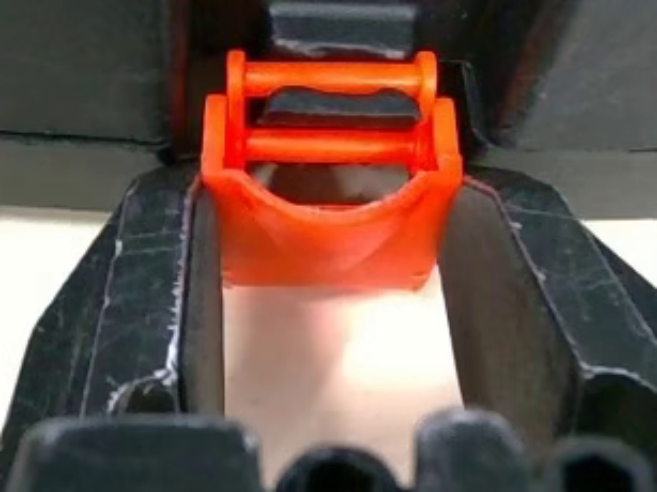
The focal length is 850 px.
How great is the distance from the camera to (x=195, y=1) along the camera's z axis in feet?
0.281

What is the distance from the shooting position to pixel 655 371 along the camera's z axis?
6.6 centimetres

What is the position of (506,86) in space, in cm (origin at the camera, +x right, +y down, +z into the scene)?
(1.8, -1.7, 8.8)

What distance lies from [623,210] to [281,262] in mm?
51

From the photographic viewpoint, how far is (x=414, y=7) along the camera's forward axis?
8.8 cm

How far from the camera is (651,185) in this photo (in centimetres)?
11.2

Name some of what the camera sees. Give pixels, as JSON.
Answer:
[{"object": "small orange latch", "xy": [330, 191]}]

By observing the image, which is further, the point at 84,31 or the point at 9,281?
the point at 9,281

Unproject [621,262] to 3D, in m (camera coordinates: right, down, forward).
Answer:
(0.026, 0.001, 0.077)

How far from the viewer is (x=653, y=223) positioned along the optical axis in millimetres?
139

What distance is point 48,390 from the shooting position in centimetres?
6.2

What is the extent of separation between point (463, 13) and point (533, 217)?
2.3 centimetres

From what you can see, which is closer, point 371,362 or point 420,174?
point 420,174

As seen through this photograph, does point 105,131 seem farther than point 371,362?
No

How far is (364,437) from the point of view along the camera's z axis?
0.119 m

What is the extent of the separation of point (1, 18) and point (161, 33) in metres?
0.014

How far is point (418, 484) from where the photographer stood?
5.4 cm
